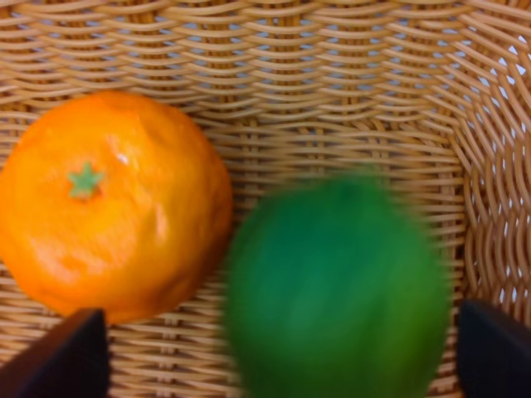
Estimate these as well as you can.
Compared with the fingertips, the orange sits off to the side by 5 cm left.
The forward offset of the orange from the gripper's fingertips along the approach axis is 3 cm.
